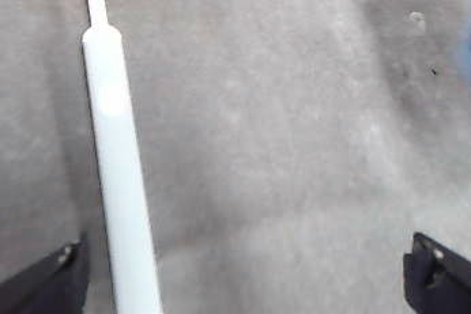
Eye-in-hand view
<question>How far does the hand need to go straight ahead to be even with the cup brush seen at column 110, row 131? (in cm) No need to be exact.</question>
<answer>16</answer>
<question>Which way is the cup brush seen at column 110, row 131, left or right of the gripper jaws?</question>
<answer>left</answer>
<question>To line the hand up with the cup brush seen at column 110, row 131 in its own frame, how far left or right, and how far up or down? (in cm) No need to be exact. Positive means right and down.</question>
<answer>[-6, 3]</answer>
